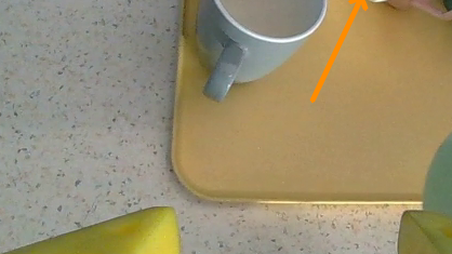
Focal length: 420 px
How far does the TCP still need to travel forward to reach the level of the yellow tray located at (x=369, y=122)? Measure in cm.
Roughly 25.3 centimetres.
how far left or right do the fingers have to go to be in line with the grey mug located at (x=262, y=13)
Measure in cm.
Left: 1.9 centimetres.
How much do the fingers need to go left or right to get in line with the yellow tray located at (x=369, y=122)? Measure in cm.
Right: 7.2 centimetres.
